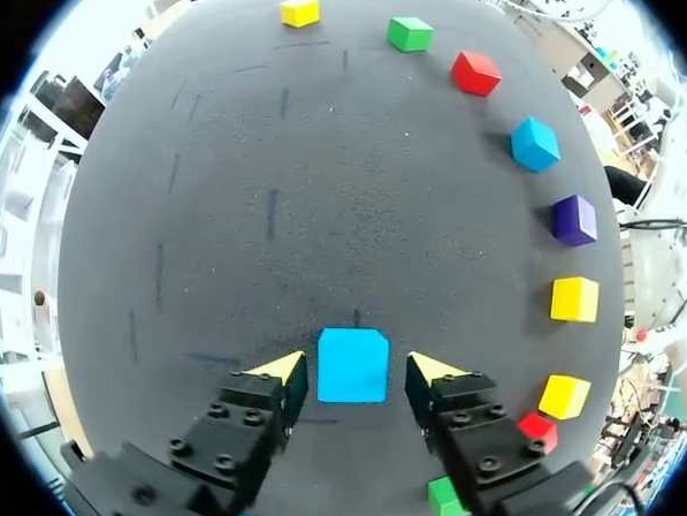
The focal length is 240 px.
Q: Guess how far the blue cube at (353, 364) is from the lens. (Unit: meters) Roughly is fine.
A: It's about 0.09 meters away.
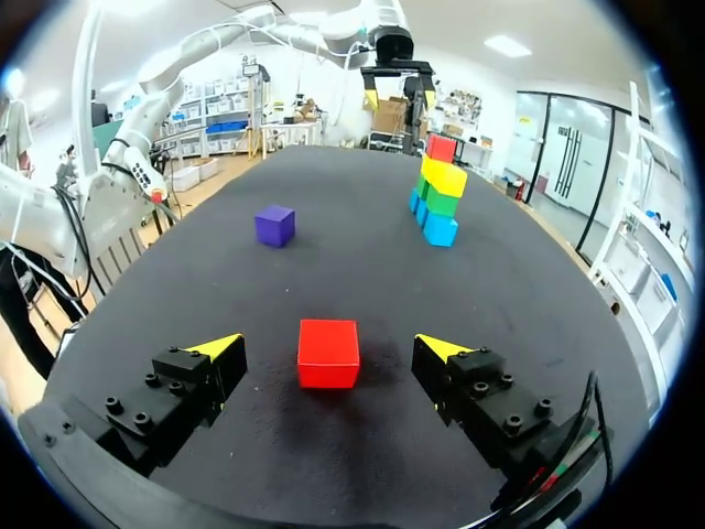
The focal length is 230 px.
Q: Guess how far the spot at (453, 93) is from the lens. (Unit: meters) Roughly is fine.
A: It's about 3.23 meters away.
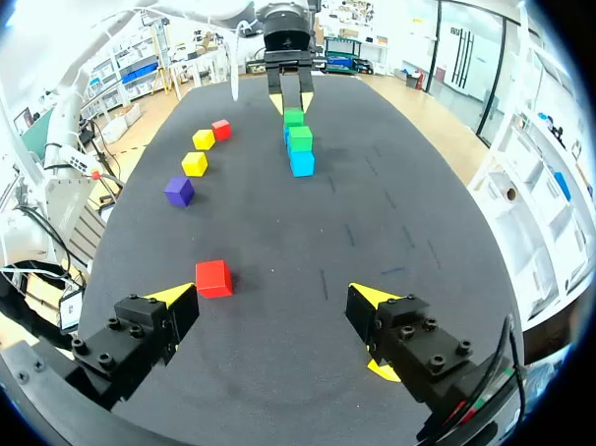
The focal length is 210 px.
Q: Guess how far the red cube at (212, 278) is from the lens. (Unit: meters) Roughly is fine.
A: It's about 0.18 meters away.
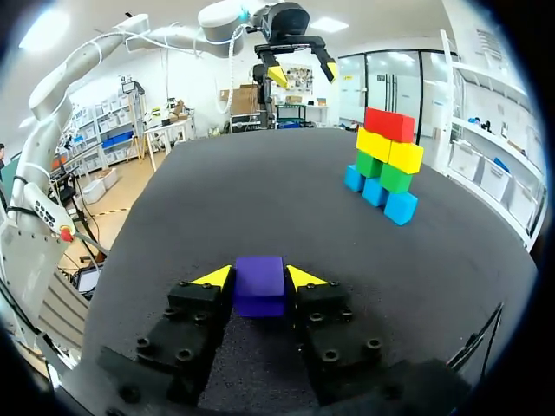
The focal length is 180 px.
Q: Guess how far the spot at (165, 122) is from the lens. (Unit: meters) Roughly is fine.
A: It's about 1.68 meters away.
